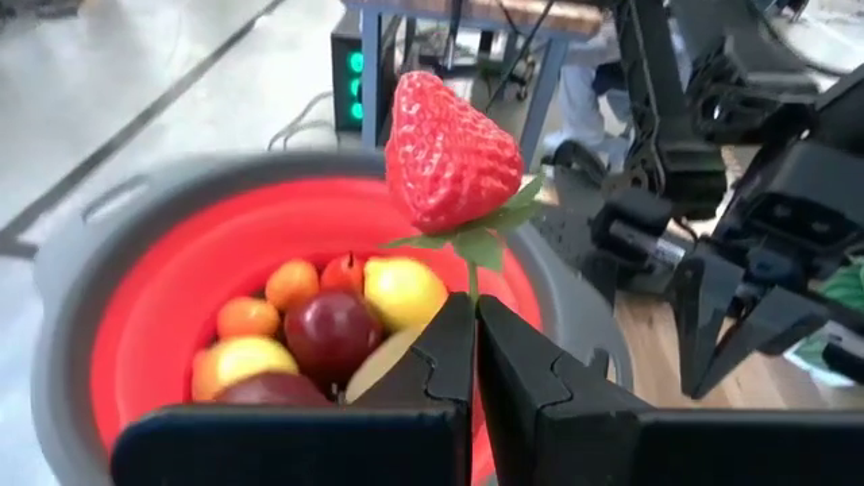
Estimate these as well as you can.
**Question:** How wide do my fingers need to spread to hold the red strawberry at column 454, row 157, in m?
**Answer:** The red strawberry at column 454, row 157 is roughly 0.03 m across.

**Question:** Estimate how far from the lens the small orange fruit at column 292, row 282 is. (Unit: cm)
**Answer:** The small orange fruit at column 292, row 282 lies at roughly 23 cm from the camera.

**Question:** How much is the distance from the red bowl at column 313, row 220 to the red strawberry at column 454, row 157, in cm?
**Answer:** The estimated distance from the red strawberry at column 454, row 157 to the red bowl at column 313, row 220 is 16 cm.

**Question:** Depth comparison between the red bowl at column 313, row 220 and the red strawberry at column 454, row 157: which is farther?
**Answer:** Of the red bowl at column 313, row 220 and the red strawberry at column 454, row 157, the camera is farther from the red bowl.

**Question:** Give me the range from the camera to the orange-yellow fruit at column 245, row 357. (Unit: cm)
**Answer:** The range from the camera to the orange-yellow fruit at column 245, row 357 is 19 cm.

